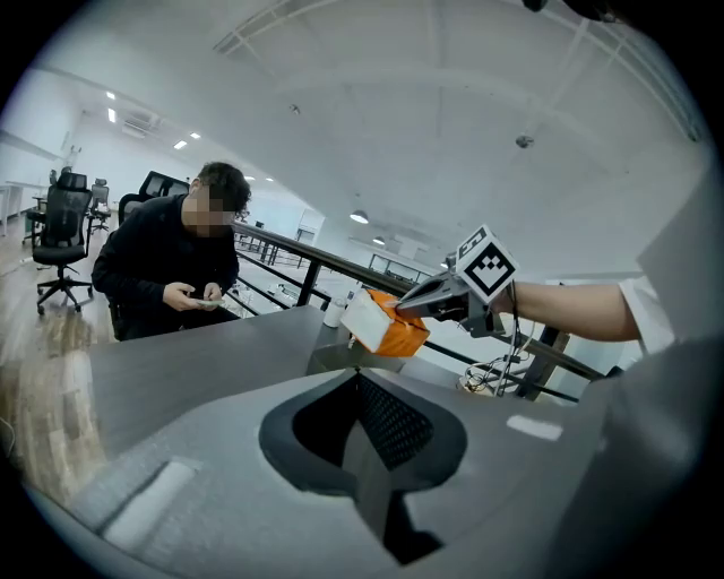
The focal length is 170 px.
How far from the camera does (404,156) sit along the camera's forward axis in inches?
111.61

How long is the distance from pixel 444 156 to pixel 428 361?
11.296 ft

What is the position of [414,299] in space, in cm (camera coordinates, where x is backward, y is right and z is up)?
(-27.7, 9.4, -2.1)

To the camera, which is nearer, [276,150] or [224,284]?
[224,284]

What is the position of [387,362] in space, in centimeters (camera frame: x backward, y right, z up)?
(-41.3, 7.4, -19.4)

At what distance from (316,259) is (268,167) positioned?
3145 millimetres

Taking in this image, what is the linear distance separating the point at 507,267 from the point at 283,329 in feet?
1.862

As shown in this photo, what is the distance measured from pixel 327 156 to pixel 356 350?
13.846 feet

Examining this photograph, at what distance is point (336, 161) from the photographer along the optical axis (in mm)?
3438

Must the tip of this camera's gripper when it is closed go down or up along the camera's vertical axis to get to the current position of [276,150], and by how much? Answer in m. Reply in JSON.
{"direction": "up", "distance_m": 2.538}

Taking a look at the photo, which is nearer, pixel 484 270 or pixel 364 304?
pixel 484 270

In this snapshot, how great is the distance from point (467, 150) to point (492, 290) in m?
3.419

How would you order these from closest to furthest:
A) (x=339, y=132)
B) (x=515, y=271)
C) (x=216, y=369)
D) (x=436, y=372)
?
(x=515, y=271) < (x=216, y=369) < (x=436, y=372) < (x=339, y=132)

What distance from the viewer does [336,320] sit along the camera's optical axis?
0.674 metres

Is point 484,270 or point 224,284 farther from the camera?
point 224,284

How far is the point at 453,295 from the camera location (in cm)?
22.0

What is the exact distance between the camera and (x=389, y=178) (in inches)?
140.32

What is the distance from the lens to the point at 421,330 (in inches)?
11.91

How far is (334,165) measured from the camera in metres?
3.564

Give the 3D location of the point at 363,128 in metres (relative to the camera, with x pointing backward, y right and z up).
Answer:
(-2.453, 0.098, 2.890)

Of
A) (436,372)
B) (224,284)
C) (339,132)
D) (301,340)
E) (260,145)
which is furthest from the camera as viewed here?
(339,132)

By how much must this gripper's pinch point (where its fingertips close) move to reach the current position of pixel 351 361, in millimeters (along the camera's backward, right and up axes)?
(-315, -26, -141)

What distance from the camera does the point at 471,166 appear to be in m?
2.373

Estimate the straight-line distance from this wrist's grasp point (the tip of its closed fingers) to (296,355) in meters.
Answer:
0.375

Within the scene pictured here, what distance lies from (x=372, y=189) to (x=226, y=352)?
15.605 feet

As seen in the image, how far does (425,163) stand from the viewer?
2783mm

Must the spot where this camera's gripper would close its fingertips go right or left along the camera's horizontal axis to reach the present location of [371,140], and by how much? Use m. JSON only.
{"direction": "right", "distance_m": 0.247}
